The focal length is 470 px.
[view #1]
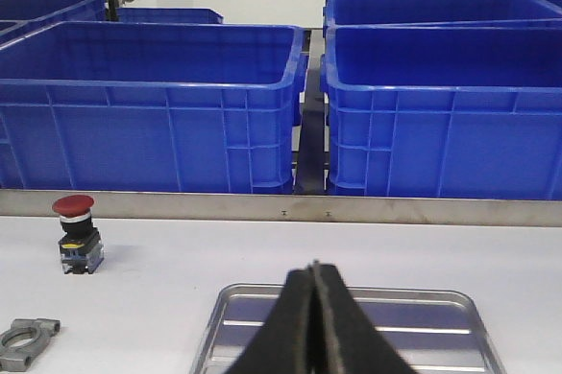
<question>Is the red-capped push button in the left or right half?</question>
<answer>Left.</answer>
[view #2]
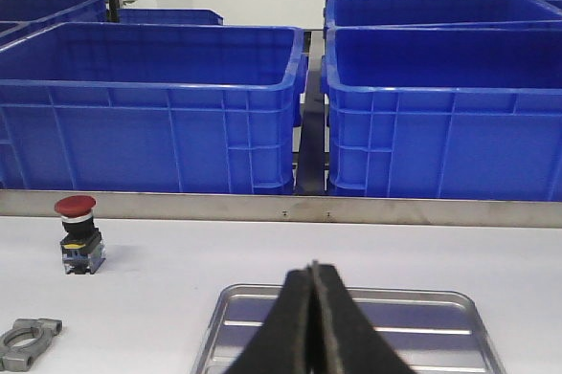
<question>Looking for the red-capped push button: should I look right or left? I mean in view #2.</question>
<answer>Left.</answer>
